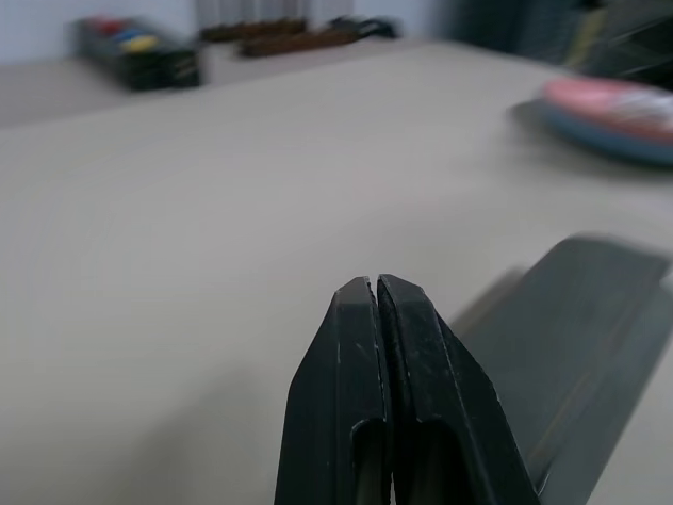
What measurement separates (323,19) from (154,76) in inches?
18.46

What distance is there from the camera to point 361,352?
67 millimetres

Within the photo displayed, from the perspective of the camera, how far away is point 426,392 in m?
0.06

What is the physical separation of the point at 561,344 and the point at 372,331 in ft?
0.36

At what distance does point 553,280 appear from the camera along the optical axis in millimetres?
183

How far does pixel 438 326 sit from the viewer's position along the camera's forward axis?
2.88 inches

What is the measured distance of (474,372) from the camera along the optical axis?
6.6cm

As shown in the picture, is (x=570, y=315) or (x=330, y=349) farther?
(x=570, y=315)

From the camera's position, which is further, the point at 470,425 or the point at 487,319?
the point at 487,319

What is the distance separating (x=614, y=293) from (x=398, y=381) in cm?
16.0

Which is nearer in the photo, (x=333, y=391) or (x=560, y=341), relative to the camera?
(x=333, y=391)

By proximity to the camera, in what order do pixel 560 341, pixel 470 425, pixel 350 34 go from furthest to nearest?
1. pixel 350 34
2. pixel 560 341
3. pixel 470 425

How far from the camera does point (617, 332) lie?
0.520 feet

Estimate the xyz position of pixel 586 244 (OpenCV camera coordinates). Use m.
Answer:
(0.125, -0.004, 0.206)

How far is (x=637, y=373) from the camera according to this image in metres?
0.15

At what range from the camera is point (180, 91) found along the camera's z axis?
18.01 inches

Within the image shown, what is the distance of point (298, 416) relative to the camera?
2.36 inches

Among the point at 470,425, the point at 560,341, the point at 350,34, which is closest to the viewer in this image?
the point at 470,425

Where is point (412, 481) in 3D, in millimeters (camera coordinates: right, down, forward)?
(11, 34, 62)

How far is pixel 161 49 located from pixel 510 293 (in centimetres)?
42.6

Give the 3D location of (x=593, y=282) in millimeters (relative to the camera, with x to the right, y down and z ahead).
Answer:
(114, 14, 184)

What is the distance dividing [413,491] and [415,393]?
0.02 meters

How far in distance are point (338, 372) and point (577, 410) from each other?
0.335 ft
